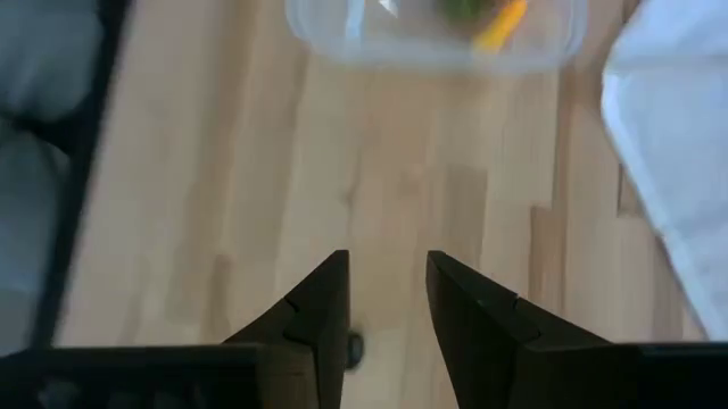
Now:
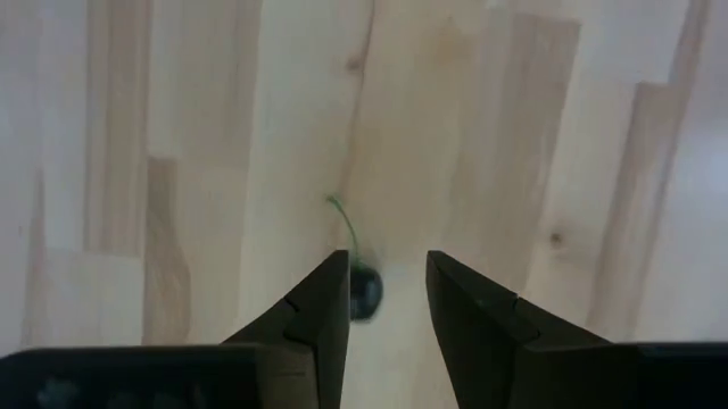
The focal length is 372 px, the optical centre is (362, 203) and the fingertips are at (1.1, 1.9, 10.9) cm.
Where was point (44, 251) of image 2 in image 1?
[140, 319]
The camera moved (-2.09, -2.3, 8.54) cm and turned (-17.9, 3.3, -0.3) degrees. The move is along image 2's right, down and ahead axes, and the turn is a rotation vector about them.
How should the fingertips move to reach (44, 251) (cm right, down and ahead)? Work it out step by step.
Same point in image 1: (140, 319)
Lens distortion: small
Without the rotation = (140, 319) rotated by (17.9, -3.3, 0.3) degrees = (121, 200)
Parallax in x = 121 - 44 = 77 px
Pixels from centre = 121 - 362 = -241 px
Depth = (focal length * move right - pixels from centre * move ahead) / parallax = (372 * (-2.09) - (-241) * 8.54) / 77 = (-777.48 - (-2058.14)) / 77 = 1280.66 / 77 = 16.6 cm
Right of the camera ≈ -14.4 cm
Down from the camera ≈ 2.2 cm
Offset = (right, down, depth) - fingertips = (-14.4, 2.2, 16.6) - (1.1, 1.9, 10.9) = (-15.5, 0.3, 5.7) cm
Between the fingers? no
